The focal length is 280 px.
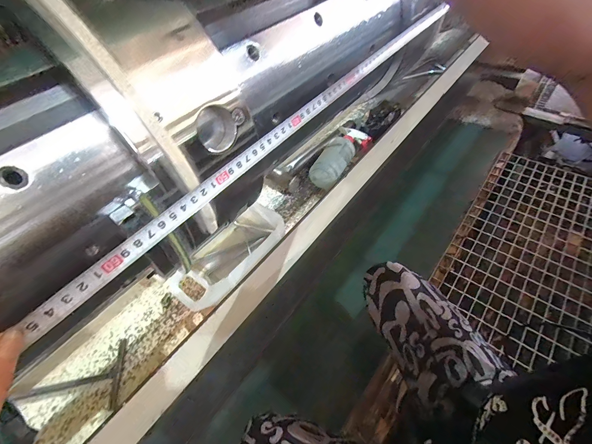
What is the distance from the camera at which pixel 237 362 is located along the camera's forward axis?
2.485 feet

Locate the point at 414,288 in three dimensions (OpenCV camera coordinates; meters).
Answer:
(0.252, 0.141, 0.599)

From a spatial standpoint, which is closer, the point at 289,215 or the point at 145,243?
the point at 145,243

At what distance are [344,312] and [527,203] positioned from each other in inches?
32.66

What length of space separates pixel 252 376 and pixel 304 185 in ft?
1.725

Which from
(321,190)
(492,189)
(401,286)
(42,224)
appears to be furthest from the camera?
(492,189)

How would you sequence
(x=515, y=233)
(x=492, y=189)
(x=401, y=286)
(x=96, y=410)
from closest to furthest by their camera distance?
(x=96, y=410)
(x=401, y=286)
(x=515, y=233)
(x=492, y=189)

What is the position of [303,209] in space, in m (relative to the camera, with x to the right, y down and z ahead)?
(0.016, -0.029, 0.638)

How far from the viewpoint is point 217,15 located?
9.78 inches

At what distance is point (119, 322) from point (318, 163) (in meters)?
0.493

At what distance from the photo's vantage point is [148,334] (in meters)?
0.484

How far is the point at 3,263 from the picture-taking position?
167mm

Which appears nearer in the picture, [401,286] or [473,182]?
[401,286]

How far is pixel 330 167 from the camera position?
0.625 m

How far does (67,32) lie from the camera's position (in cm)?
16.7

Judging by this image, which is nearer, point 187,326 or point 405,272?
point 187,326

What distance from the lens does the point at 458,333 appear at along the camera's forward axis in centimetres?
53.5

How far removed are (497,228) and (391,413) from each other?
741 millimetres

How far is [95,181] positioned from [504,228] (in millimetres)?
1217

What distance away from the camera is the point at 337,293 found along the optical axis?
3.128ft

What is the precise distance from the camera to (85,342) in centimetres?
48.3

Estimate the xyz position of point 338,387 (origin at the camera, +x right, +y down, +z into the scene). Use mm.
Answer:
(119, 462, 783)

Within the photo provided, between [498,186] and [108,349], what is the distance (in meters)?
1.360
